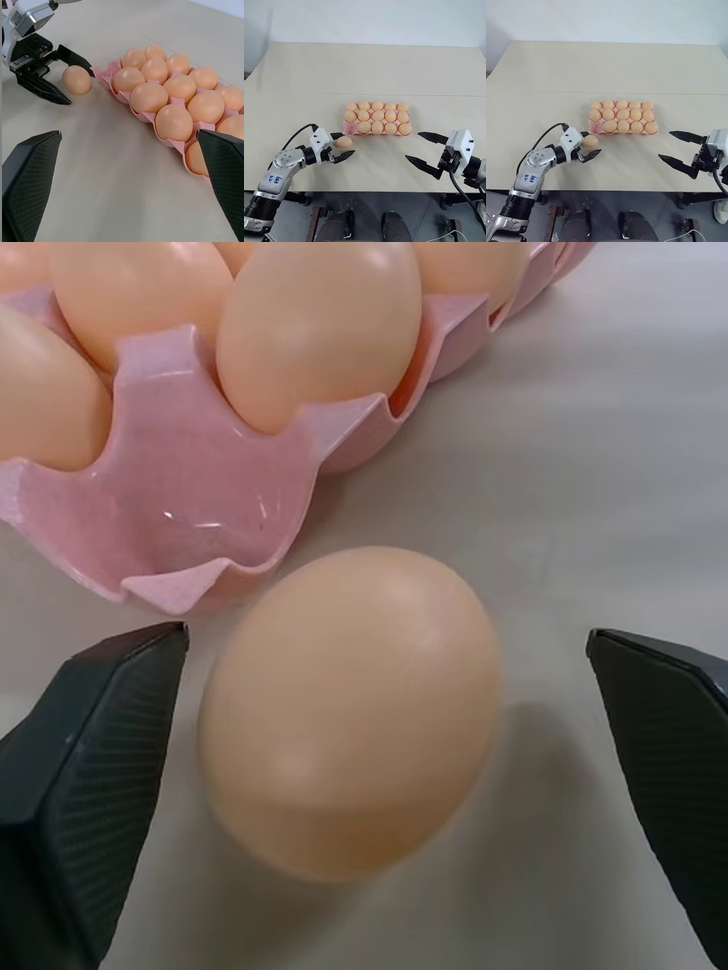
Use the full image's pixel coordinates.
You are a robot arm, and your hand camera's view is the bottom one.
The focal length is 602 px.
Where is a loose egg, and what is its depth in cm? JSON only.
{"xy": [350, 712], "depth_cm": 7.4}
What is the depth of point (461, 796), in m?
0.082
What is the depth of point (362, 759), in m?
0.073
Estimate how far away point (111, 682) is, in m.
0.069
